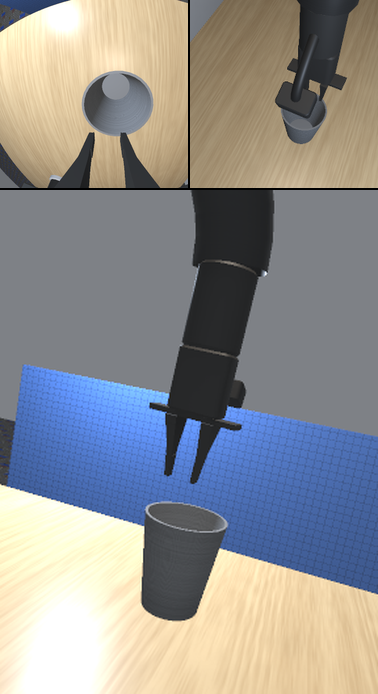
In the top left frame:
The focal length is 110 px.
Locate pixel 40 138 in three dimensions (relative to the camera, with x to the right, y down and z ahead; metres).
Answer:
(-0.177, 0.140, 0.317)

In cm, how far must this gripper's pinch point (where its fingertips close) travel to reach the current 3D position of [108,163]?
28.0

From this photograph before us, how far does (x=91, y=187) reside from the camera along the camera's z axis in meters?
0.389

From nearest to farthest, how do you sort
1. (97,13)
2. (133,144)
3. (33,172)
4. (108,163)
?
1. (97,13)
2. (133,144)
3. (108,163)
4. (33,172)

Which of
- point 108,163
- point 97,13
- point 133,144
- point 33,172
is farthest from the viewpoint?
point 33,172

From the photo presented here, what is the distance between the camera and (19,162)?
430mm

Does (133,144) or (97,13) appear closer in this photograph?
(97,13)

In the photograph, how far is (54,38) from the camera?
0.213 metres

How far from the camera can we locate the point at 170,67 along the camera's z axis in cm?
19.2

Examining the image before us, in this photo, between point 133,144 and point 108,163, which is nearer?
point 133,144

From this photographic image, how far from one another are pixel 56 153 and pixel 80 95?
9.27 inches

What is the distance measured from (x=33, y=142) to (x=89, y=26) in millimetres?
392

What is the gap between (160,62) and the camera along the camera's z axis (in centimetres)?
19.3

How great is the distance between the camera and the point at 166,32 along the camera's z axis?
0.170 meters

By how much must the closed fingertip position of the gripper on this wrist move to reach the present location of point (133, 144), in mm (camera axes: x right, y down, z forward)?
(93, 100, 170)

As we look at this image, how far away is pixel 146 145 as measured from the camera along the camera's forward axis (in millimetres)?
264

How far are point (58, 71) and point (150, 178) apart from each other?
24.1 cm

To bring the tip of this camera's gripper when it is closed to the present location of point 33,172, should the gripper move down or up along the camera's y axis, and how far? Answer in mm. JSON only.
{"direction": "down", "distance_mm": 366}

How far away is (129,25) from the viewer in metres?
0.182

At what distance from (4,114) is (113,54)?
418 millimetres

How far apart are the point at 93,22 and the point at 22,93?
25.4 cm

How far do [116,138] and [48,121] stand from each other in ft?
0.615

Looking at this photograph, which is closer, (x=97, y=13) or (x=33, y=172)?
(x=97, y=13)

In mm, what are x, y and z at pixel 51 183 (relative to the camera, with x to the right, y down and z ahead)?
(-202, 384, 356)

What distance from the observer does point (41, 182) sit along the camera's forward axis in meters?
0.471

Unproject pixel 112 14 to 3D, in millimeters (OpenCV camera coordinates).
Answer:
(30, -156, 180)
